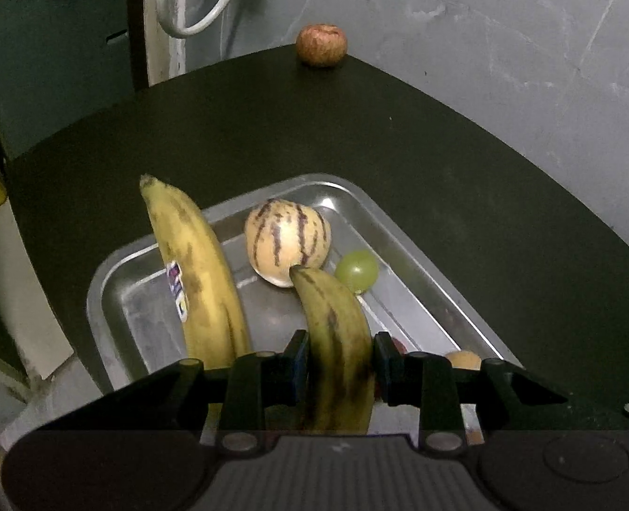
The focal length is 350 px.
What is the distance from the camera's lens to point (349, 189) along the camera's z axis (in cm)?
25.6

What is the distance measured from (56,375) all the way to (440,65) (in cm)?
118.6

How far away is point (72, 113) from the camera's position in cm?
78.2

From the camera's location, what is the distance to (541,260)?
10.80 inches

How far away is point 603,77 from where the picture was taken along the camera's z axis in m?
0.253

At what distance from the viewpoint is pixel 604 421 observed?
0.157ft

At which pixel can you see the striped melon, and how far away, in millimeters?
(288, 242), 180 millimeters

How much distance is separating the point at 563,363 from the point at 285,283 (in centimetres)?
22.3

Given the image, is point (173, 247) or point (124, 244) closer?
point (173, 247)

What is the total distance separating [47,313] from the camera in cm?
87.8

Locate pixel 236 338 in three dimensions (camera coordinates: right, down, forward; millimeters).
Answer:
(-38, 40, 165)

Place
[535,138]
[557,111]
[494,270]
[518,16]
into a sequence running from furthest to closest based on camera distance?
[535,138] → [557,111] → [518,16] → [494,270]

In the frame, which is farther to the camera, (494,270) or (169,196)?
(494,270)

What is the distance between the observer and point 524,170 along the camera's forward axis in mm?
362

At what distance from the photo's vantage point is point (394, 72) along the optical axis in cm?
44.5

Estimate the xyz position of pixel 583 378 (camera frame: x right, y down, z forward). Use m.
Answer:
(0.214, 0.100, 0.206)

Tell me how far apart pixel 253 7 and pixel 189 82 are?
1.013 feet

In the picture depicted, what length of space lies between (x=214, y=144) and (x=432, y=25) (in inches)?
12.61

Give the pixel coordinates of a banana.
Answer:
(338, 344)
